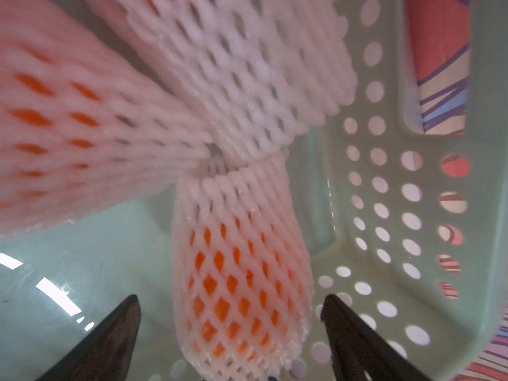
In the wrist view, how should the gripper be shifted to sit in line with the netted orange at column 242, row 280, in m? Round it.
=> right: 0.00 m, then up: 0.03 m
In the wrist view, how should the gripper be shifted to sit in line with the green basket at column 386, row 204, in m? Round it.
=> right: 0.08 m, then up: 0.03 m
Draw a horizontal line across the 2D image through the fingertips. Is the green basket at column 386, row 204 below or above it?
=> above
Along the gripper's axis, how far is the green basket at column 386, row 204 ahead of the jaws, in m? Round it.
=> approximately 0.04 m
